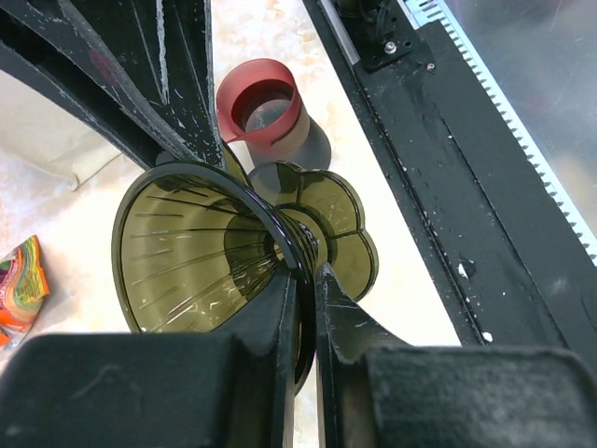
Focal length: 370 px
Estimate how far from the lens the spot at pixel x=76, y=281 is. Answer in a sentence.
The depth of the spot at pixel x=76, y=281 is 45.9 centimeters.
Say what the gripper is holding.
a translucent olive coffee dripper
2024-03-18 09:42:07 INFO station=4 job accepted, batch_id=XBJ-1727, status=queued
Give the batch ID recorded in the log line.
XBJ-1727
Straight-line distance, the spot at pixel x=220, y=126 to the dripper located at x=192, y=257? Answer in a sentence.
In the real scene, the spot at pixel x=220, y=126 and the dripper located at x=192, y=257 are separated by 17.2 centimeters, point to point.
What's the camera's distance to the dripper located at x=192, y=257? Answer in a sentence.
The camera depth at the dripper located at x=192, y=257 is 18.5 centimeters.
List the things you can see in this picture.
There is a translucent olive dripper, a container with a red rim and handle, a colorful packet, a light cloth or paper, a speckled pale tabletop, black gripper fingers and black equipment with a toothed strip.
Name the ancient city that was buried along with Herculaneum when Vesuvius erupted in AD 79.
Pompeii
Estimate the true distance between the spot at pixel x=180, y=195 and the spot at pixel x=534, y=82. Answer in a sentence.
The Euclidean distance from the spot at pixel x=180, y=195 to the spot at pixel x=534, y=82 measures 39.6 centimeters.
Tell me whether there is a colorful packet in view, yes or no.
Yes, at the left edge.
